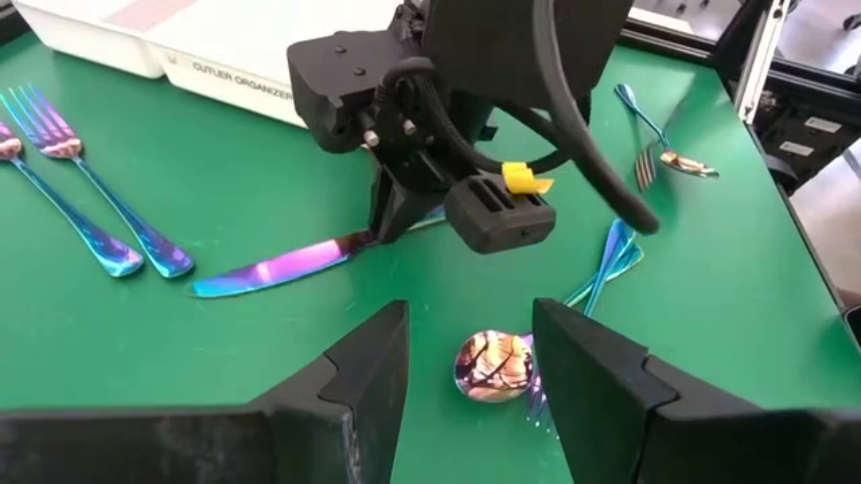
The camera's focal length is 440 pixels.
Prompt: Could you work out how far sideways the hand needs to shift to line up with the blade at x=263, y=273?
(1) left 12 centimeters
(2) right 12 centimeters
Response: (1) left 12 centimeters

Prompt: In the robot's wrist image, does the tool tip move up or down to aim at the pink spoon at x=497, y=366?
(1) down
(2) up
Response: (1) down

Prompt: Along the approach vector, what's the offset from the TCP to the blade at x=263, y=273?
(1) 16 centimeters
(2) 36 centimeters
Response: (1) 16 centimeters

